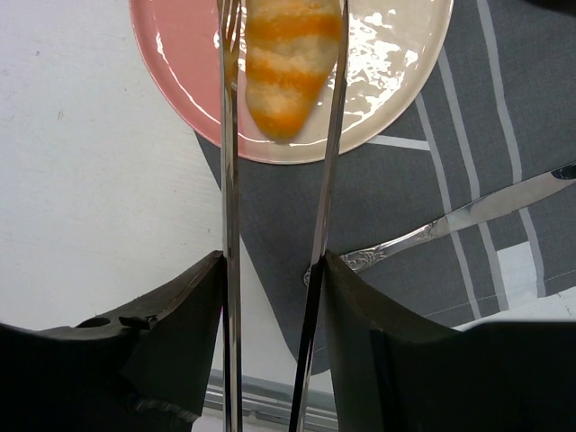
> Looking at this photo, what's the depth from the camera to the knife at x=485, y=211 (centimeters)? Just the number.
26.5
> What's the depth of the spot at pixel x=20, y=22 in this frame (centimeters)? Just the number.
25.3
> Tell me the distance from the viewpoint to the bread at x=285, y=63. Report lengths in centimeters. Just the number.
21.1
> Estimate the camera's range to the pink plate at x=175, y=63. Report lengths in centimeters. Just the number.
24.5
